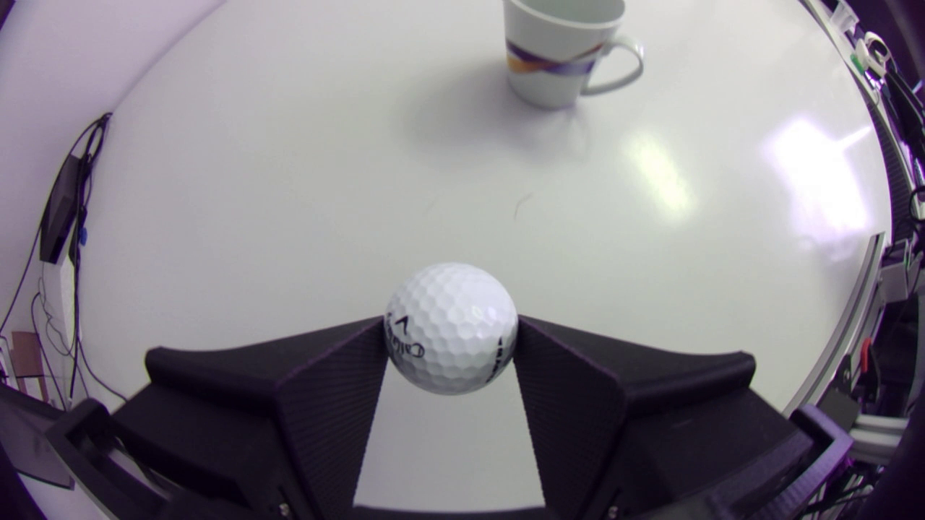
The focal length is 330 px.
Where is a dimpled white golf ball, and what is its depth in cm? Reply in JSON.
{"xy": [452, 328], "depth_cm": 10.7}
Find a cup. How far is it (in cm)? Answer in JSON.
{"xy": [563, 50], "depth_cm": 16.4}
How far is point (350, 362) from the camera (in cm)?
8.8
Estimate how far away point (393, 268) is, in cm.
22.5
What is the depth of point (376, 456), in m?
0.197
